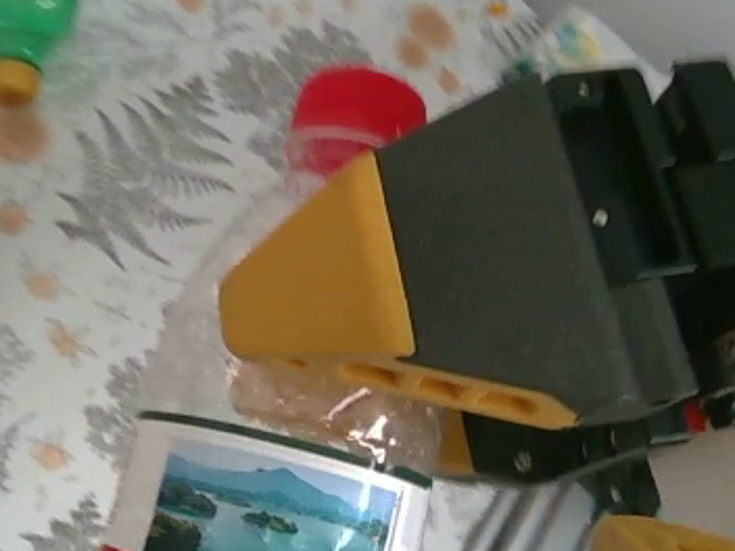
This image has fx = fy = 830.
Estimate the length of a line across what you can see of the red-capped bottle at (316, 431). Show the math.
Actual size ≈ 5.8 cm
Edge pixels: (142, 401), (436, 453)
Size in pixels = √((436 - 142)² + (453 - 401)²) = 299 px
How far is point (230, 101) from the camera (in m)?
0.567
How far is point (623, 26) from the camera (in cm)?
83.5
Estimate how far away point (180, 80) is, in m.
0.557
